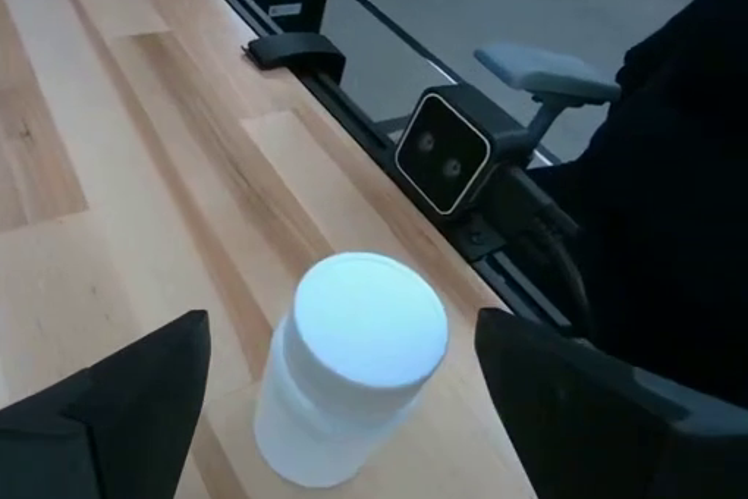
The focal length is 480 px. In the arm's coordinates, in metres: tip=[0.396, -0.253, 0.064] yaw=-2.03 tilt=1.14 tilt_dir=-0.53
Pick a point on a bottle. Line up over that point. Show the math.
Bottle: at (358, 344)
Spot straight below the gripper: (349, 331)
Offset right in the picture ≈ 0.000 m
Offset up in the picture ≈ -0.008 m
Picture right, in the arm's axes = (cos(yaw), sin(yaw)) = (cos(-2.03), sin(-2.03)) = (-0.443, -0.896)
Picture up, in the arm's axes = (-sin(yaw), cos(yaw)) = (0.896, -0.443)
Move = offset right × picture right + offset up × picture up = 0.000 × (-0.443, -0.896) + (-0.008) × (0.896, -0.443) = (-0.007, 0.004) m
New position = tip + move = (0.396, -0.253) + (-0.007, 0.004) = (0.389, -0.249) m
Length of the move = √((-0.007)² + 0.004²) = 0.008 m
Already lined up (within 0.02 m)? 0.008 < 0.02, so yes
